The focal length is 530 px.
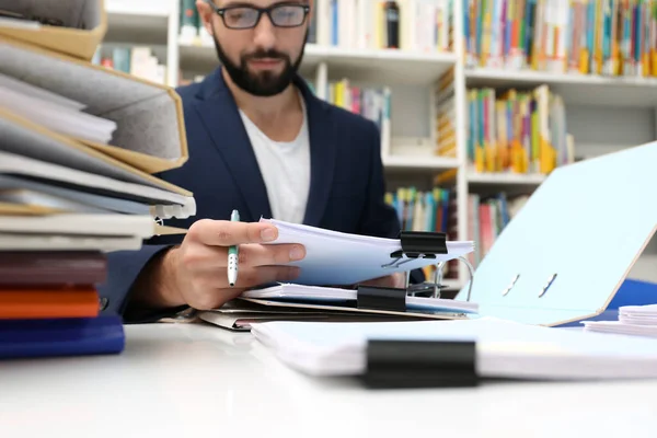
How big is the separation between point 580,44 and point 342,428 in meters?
2.46

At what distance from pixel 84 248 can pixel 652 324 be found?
1.66 feet

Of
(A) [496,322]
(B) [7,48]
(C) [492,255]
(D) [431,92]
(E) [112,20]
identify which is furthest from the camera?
(D) [431,92]

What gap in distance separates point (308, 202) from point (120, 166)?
3.30 ft

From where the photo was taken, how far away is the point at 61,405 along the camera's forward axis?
0.29m

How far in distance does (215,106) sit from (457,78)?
1157 mm

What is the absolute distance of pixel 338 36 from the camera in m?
2.16

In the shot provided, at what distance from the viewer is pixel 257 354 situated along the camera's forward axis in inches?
17.9

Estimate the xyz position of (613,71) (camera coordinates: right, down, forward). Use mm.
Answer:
(1223, -632, 2283)

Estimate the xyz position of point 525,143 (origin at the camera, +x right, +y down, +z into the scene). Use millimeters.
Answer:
(827, -316, 2240)

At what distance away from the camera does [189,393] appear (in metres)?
0.31

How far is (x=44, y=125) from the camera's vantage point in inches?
15.3

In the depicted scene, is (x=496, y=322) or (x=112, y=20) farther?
(x=112, y=20)

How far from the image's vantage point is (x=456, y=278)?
2133mm

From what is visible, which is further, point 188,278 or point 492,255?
point 492,255

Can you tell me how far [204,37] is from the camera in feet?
6.56

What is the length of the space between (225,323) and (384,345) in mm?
348

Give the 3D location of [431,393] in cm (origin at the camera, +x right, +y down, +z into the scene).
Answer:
(6, 10, 31)

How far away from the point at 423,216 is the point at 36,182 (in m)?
1.88

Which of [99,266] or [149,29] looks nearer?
[99,266]

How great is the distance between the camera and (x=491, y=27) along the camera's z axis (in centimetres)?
223

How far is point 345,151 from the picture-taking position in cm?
158

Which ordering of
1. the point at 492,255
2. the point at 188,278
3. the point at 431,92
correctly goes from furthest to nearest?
the point at 431,92
the point at 492,255
the point at 188,278
